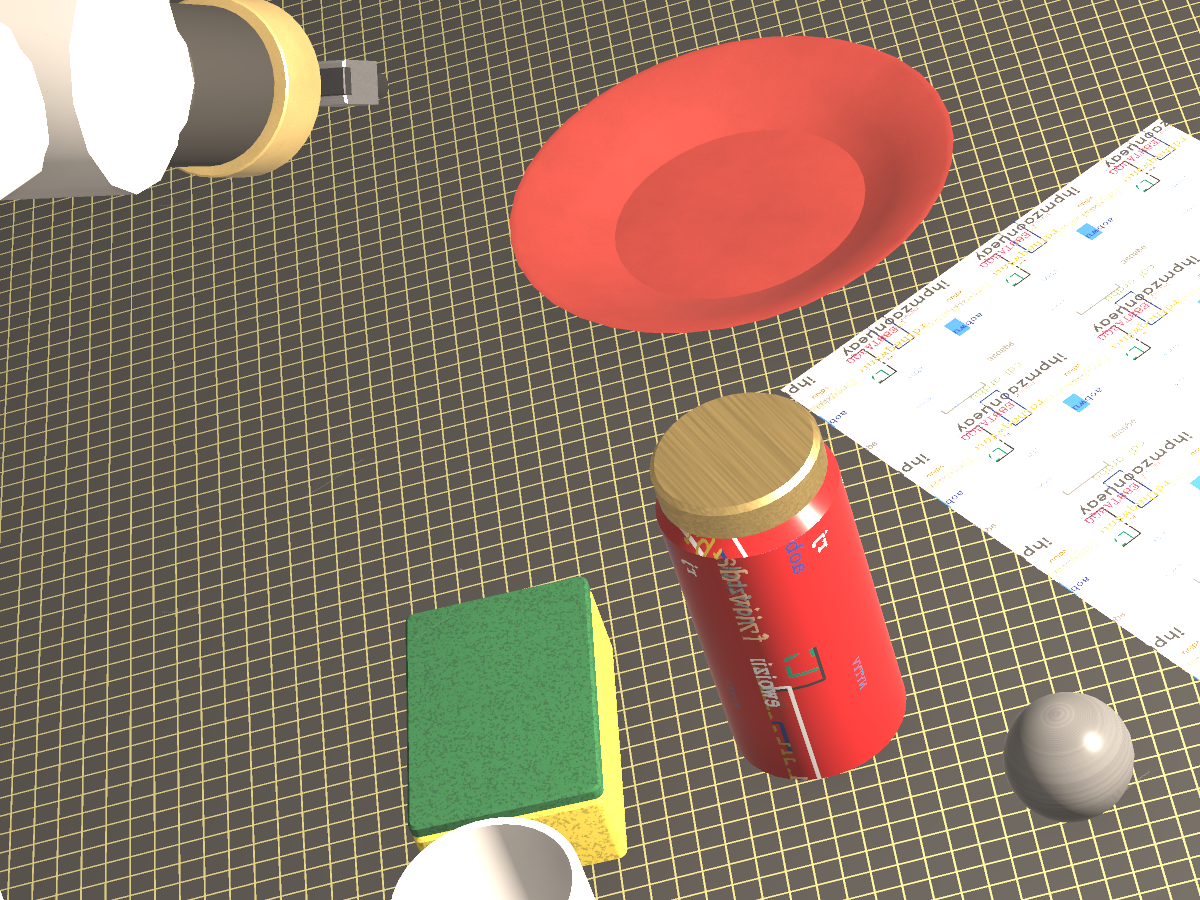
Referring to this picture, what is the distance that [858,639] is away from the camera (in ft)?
4.045

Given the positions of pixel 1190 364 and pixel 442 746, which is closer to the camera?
pixel 442 746

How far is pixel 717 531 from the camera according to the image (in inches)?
46.69

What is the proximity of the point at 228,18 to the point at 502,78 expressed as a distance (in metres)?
0.265

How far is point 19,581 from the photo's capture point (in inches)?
57.80

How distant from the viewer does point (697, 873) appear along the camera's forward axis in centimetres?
125.5

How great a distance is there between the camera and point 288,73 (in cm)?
140.4

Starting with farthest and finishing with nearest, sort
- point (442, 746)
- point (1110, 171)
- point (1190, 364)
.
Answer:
point (1110, 171) > point (1190, 364) > point (442, 746)

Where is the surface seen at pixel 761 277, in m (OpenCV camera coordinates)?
(0.068, -0.073, 1.479)

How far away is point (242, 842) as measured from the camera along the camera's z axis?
132.5 cm

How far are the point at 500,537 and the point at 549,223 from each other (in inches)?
6.91

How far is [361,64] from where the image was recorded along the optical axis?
144.2cm

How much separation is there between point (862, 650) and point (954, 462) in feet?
0.518

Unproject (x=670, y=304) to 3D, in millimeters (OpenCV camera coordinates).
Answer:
(30, -61, 1476)

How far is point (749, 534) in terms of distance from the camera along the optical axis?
1.185m

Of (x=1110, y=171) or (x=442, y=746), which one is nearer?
(x=442, y=746)

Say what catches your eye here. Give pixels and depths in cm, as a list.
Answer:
- sponge (515,718): 127.7 cm
- plate (731,184): 153.0 cm
